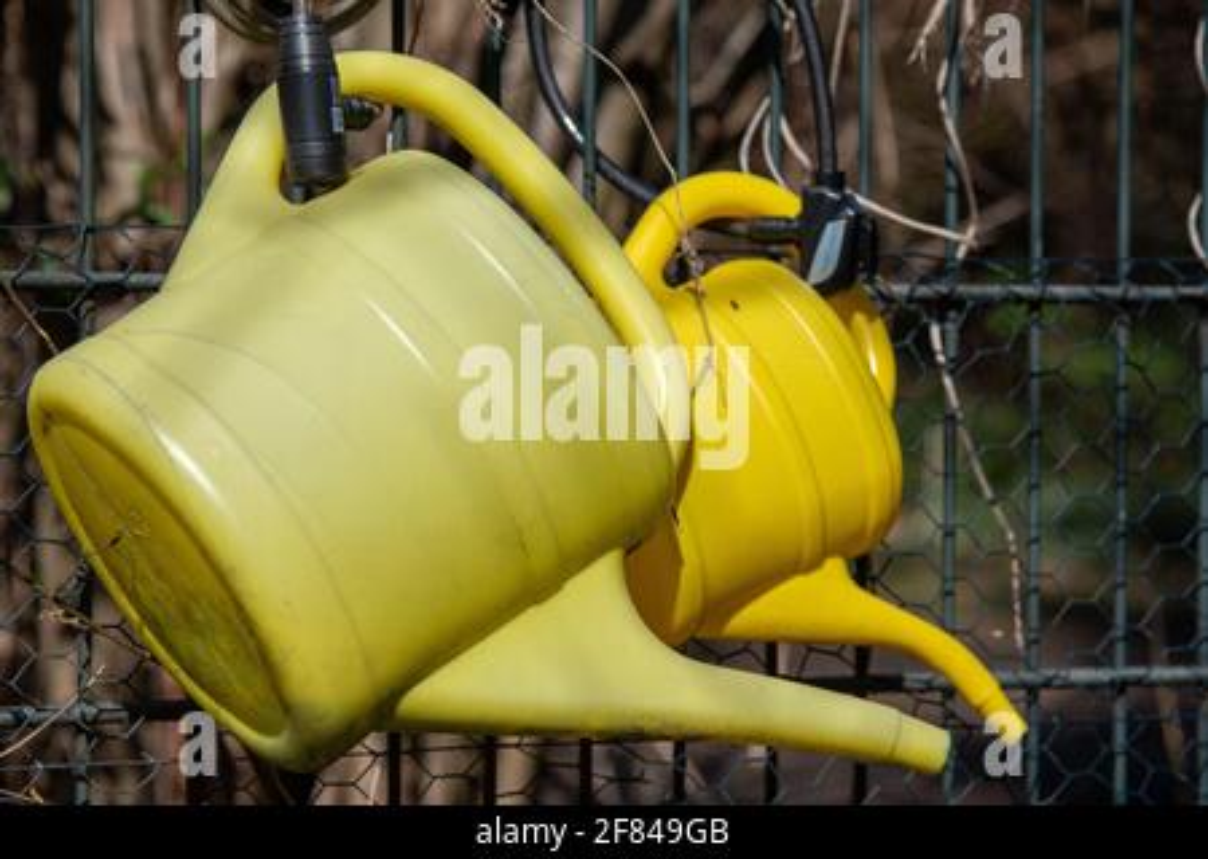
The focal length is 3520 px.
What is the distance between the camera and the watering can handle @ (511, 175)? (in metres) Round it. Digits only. 1.8
